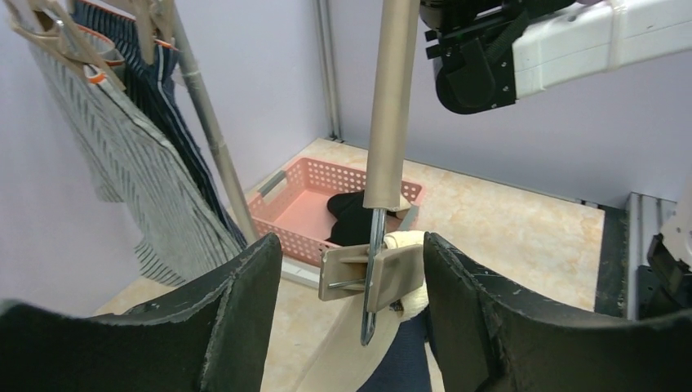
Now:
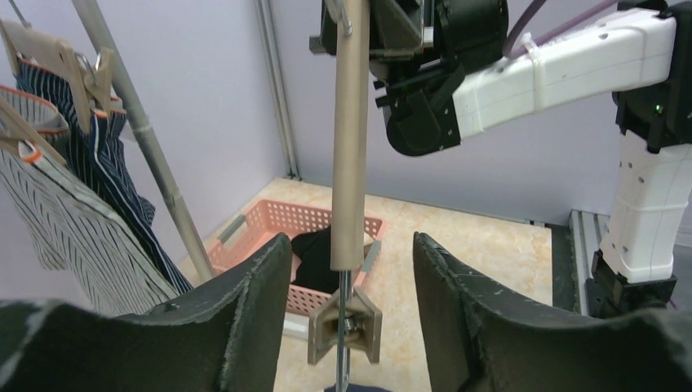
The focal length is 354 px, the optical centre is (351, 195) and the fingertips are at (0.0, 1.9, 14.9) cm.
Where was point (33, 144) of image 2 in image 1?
[97, 67]
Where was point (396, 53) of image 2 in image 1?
out of view
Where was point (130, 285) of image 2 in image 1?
[179, 213]
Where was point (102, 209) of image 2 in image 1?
[157, 136]
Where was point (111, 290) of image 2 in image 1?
[160, 218]
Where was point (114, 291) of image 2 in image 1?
[163, 219]
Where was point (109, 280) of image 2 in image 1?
[159, 208]
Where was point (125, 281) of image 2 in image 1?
[174, 209]
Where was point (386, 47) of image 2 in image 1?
out of view
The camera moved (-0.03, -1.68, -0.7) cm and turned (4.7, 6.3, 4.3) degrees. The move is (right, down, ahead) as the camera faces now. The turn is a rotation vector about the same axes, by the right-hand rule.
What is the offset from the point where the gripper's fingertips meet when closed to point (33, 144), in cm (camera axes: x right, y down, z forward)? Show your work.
In image 1: (97, 67)
Lens distortion: small
Corrected for the turn = (97, 67) rotated by (-4.7, -6.3, -4.3) degrees = (32, 111)
Disparity in y = 111 - 144 = -33 px
Pixels from centre = 111 - 195 = -84 px
Depth = (focal length · move down - pixels from centre · move ahead) / disparity = (354 · (-1.68) - (-84) · (-0.7)) / (-33) = (-594.72 - 58.8) / (-33) = -653.52 / (-33) = 19.8 cm
Right of the camera ≈ -18.1 cm
Down from the camera ≈ -2.9 cm
Offset = (right, down, depth) - fingertips = (-18.1, -2.9, 19.8) - (0.0, 1.9, 14.9) = (-18.1, -4.8, 4.9) cm
Between the fingers? no
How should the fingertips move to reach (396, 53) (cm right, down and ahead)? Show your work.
In image 1: out of view, so can't triangulate
Depth by eye ≈ 21.1 cm
Right of the camera = (x - centre x) · depth / focal length = (396 - 351) · 21.1 / 354 = 2.7 cm
Down from the camera = (y - centre y) · depth / focal length = (53 - 195) · 21.1 / 354 = -8.5 cm
Offset = (right, down, depth) - fingertips = (2.7, -8.5, 21.1) - (0.0, 1.9, 14.9) = (2.7, -10.4, 6.2) cm
Between the fingers? no
